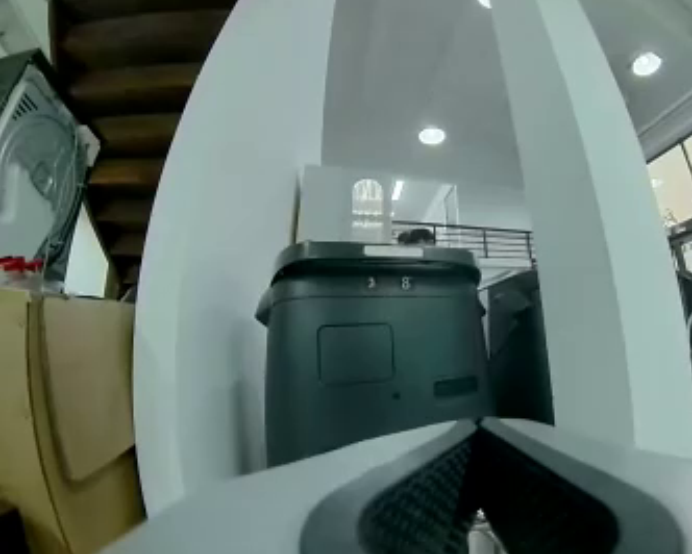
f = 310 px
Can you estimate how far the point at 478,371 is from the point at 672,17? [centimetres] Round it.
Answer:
223 cm
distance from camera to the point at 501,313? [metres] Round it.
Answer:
1.01 m
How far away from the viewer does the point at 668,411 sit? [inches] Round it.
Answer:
14 in
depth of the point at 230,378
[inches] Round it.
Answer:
34 in
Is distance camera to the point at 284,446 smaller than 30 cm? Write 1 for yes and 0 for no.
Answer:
0
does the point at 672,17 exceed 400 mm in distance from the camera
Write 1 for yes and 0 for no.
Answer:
1
